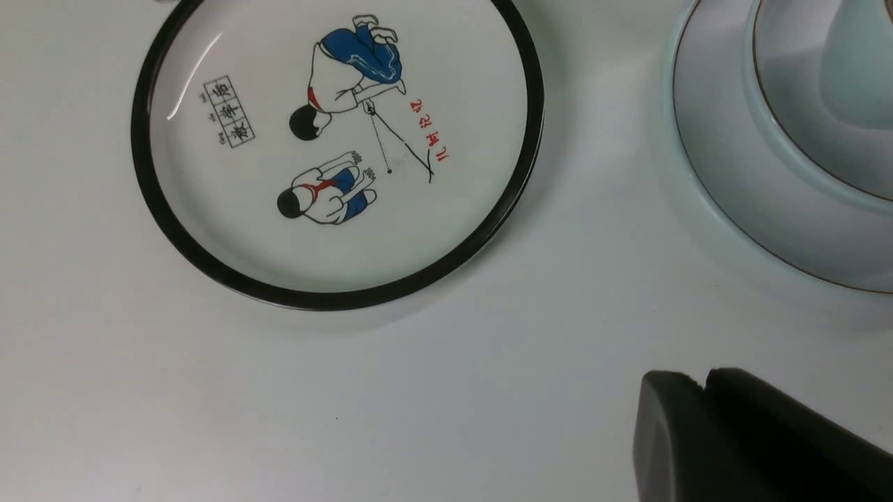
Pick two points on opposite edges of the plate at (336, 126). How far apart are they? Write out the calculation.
True size ≈ 18.1 cm
Edge pixels: (133, 155), (536, 155)
Size in pixels = 536 − 133 = 403 px
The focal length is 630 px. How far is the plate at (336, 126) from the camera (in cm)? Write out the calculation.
Depth = focal length × true size / size in pixels = 630 × 18.1 / 403 = 28.3 cm
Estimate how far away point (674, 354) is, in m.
0.280
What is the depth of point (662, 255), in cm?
29.0
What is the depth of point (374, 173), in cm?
29.7
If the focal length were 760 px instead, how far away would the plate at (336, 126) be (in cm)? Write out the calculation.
Depth = focal length × true size / size in pixels = 760 × 18.1 / 403 = 34.1 cm
